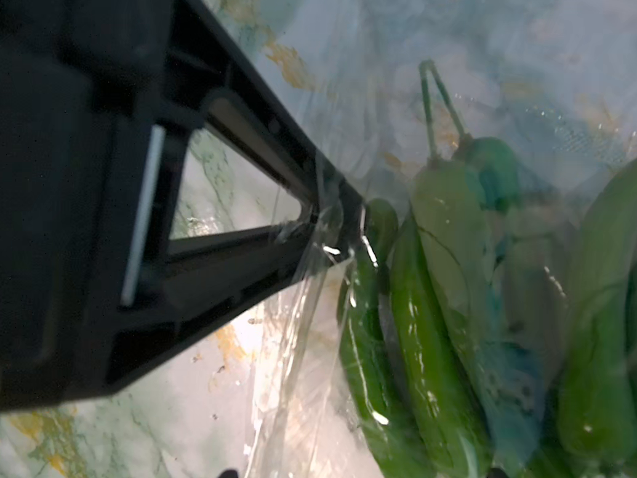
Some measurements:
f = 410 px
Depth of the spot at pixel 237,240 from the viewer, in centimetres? 11cm
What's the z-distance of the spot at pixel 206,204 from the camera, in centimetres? 18cm
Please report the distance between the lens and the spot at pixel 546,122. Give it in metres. 0.15m
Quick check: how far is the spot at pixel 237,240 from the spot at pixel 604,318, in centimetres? 10cm
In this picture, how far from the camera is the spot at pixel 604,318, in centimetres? 11cm
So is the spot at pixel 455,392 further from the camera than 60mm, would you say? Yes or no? yes
